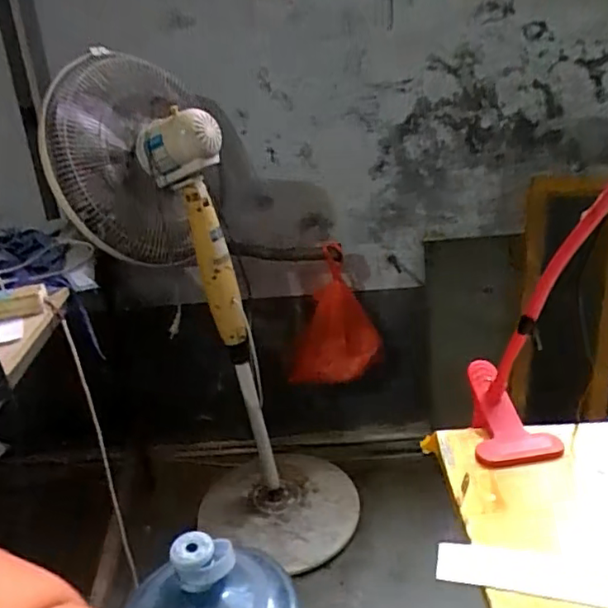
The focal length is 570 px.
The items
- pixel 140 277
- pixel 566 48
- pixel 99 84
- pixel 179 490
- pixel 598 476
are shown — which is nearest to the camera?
pixel 598 476

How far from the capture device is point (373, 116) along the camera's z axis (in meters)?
1.346

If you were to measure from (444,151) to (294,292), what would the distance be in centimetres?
51.1

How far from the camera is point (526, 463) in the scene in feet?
1.546

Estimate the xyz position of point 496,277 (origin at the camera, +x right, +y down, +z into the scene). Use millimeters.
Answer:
(495, -67, 1477)

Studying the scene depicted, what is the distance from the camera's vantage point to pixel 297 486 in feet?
4.591

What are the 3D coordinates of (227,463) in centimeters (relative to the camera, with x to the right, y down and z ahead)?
(-21.8, 45.5, 163.2)

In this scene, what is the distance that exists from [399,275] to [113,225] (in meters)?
0.735

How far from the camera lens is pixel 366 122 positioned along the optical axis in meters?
1.386

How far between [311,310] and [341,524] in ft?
1.768

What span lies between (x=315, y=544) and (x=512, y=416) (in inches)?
35.22

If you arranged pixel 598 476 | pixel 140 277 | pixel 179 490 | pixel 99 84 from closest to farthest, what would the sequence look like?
pixel 598 476 < pixel 99 84 < pixel 140 277 < pixel 179 490

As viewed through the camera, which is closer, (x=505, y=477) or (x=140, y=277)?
(x=505, y=477)

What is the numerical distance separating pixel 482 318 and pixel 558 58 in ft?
2.133

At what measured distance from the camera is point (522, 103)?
1.290 m

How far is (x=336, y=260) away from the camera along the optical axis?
1425 millimetres

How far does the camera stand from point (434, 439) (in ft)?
1.692

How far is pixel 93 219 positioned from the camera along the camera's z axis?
1.055 m

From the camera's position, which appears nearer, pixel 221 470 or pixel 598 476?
pixel 598 476

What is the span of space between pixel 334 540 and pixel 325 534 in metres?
0.025

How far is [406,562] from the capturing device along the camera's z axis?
1.230 meters

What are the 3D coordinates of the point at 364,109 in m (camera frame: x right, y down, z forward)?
(0.140, -0.449, 1.321)
